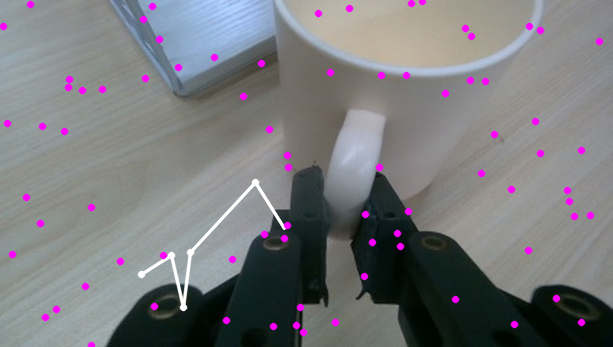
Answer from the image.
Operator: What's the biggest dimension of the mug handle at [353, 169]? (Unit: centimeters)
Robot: About 3.8 centimeters
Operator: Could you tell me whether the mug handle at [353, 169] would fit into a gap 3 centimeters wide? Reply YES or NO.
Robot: YES
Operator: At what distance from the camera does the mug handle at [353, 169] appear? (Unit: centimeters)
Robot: About 8.3 centimeters
